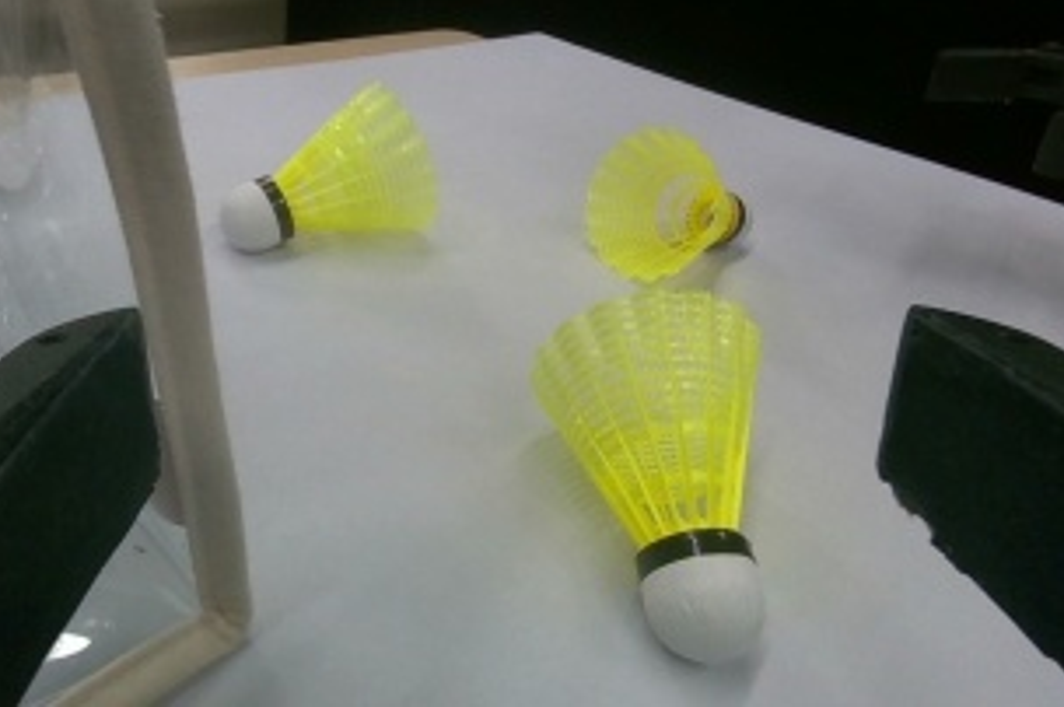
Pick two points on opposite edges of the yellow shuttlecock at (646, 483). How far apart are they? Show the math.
True size ≈ 8.0 cm
Edges: (644, 292), (649, 621)
Size in pixels = √((649 − 644)² + (621 − 292)²) = 329 px
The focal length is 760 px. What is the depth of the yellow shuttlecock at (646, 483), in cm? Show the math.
Distance from the camera = focal length × true size / size in pixels = 760 × 8.0 / 329 = 18.5 cm
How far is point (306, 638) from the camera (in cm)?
16.9
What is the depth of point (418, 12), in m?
1.28
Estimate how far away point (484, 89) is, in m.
0.54
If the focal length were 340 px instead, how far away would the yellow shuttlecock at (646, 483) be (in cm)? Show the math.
Distance from the camera = focal length × true size / size in pixels = 340 × 8.0 / 329 = 8.3 cm
